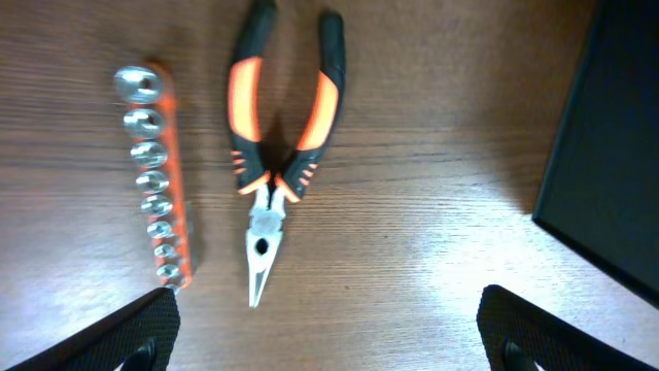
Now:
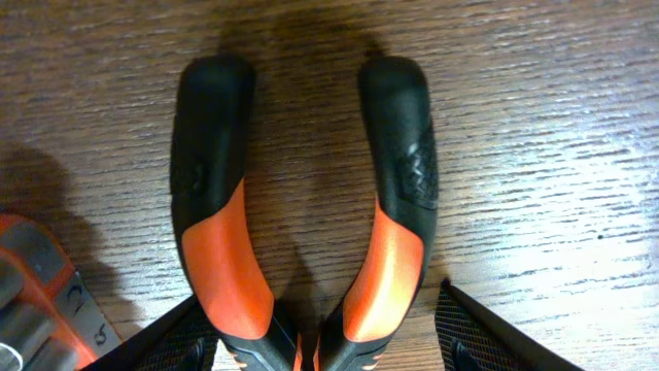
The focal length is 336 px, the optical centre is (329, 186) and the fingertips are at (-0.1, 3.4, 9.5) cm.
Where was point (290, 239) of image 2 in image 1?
[276, 103]
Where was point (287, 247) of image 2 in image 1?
[273, 108]
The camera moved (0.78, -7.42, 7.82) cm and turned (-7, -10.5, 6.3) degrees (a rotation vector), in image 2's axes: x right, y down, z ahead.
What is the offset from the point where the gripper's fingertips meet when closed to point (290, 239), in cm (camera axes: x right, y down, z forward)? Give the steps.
In image 1: (276, 103)
Lens distortion: small
Corrected for the turn = (276, 103) rotated by (7, 10.5, -6.3) degrees = (326, 63)
Disparity in y = 63 − 239 = -176 px
Pixels from centre = 63 − 186 = -123 px
Depth = (focal length × move down − pixels from centre × move ahead) / disparity = (336 × (-7.42) − (-123) × 7.82) / (-176) = (-2493.12 − (-961.86)) / (-176) = -1531.26 / (-176) = 8.7 cm
Right of the camera = (x − centre x) × depth / focal length = (290 − 329) × 8.7 / 336 = -1.0 cm
Down from the camera = (y − centre y) × depth / focal length = (239 − 186) × 8.7 / 336 = 1.4 cm
From the fingertips = (right, down, depth) − fingertips = (-1.0, 1.4, 8.7) − (-0.1, 3.4, 9.5) = (-0.9, -2.0, -0.8) cm
Between the fingers? no
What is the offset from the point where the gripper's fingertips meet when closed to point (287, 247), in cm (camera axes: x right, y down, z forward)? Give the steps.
In image 1: (273, 108)
Lens distortion: small
Corrected for the turn = (273, 108) rotated by (7, 10.5, -6.3) degrees = (324, 68)
Disparity in y = 68 − 247 = -179 px
Pixels from centre = 68 − 186 = -118 px
Depth = (focal length × move down − pixels from centre × move ahead) / disparity = (336 × (-7.42) − (-118) × 7.82) / (-179) = (-2493.12 − (-922.76)) / (-179) = -1570.36 / (-179) = 8.8 cm
Right of the camera = (x − centre x) × depth / focal length = (287 − 329) × 8.8 / 336 = -1.1 cm
Down from the camera = (y − centre y) × depth / focal length = (247 − 186) × 8.8 / 336 = 1.6 cm
From the fingertips = (right, down, depth) − fingertips = (-1.1, 1.6, 8.8) − (-0.1, 3.4, 9.5) = (-1.0, -1.8, -0.7) cm
Between the fingers? no
